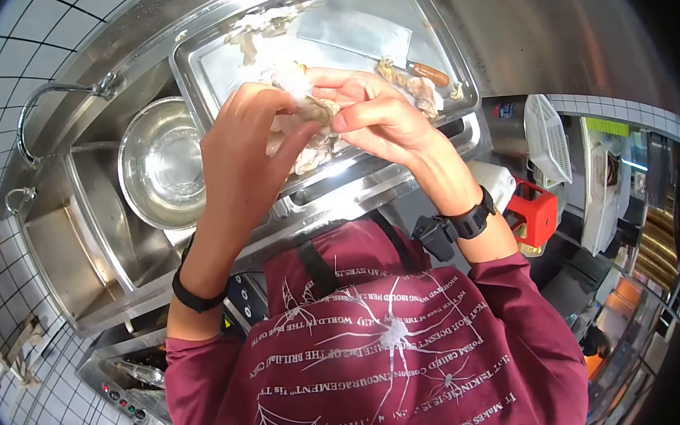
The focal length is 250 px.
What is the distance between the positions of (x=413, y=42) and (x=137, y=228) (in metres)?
1.05

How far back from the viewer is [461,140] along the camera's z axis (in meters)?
0.52

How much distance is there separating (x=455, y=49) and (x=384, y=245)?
47.7 centimetres

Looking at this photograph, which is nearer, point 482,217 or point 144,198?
point 482,217

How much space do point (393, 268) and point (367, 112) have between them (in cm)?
27.1

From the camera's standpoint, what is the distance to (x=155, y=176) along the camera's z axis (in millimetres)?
619

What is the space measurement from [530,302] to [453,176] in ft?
0.59

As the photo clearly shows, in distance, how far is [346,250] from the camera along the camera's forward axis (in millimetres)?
396

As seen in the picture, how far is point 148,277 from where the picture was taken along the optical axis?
506mm

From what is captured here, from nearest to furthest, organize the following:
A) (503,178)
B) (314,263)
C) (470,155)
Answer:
(314,263) < (470,155) < (503,178)

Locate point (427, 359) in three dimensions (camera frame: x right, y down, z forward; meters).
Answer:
(0.096, 0.153, 0.215)

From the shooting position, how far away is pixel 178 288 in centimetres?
22.7

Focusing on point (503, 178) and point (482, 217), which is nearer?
point (482, 217)

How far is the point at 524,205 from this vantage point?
1162 mm

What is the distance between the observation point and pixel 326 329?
0.24m

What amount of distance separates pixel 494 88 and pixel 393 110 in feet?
1.57

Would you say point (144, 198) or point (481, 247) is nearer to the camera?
point (481, 247)

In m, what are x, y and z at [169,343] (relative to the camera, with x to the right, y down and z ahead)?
(-0.223, 0.176, 0.237)

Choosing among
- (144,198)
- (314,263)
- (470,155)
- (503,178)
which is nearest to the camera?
(314,263)

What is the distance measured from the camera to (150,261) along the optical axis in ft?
1.84

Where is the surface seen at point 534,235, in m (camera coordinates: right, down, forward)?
(1.215, 0.137, 1.172)

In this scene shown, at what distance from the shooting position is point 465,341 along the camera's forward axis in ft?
0.72

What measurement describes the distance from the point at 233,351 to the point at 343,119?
300mm
